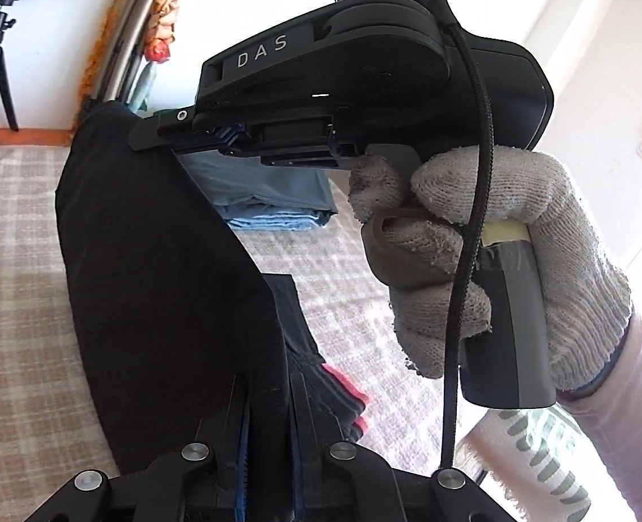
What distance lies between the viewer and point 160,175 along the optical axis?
15.1 centimetres

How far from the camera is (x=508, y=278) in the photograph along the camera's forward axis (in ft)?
0.37

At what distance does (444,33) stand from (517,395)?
126mm

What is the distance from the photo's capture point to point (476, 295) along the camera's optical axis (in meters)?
0.11

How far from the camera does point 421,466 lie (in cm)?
30.8

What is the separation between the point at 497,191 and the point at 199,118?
11.8 cm

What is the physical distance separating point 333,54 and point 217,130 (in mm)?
73

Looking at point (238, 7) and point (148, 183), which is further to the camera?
point (238, 7)

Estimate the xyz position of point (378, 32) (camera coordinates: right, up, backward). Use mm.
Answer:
(18, 62, -79)

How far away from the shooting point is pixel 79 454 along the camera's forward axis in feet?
0.50

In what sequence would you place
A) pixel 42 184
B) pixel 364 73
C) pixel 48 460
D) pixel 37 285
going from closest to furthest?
pixel 364 73 → pixel 48 460 → pixel 37 285 → pixel 42 184

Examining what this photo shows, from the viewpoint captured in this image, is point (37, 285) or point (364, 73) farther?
point (37, 285)

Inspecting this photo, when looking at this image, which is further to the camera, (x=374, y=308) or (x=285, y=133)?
(x=374, y=308)

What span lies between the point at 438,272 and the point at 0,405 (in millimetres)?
258

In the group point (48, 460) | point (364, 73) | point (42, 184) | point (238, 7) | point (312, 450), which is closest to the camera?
point (312, 450)

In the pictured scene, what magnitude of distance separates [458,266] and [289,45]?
85 mm

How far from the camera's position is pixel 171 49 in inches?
17.68

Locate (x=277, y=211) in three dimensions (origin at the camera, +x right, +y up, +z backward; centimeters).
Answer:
(-5.9, 6.8, -47.5)

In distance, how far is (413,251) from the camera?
114 mm

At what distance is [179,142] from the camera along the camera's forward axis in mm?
149

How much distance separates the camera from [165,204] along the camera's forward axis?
14.7cm

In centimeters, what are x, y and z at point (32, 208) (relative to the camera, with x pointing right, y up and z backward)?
(-29.6, 6.4, -27.1)

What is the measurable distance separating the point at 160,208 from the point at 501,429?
2.174 feet
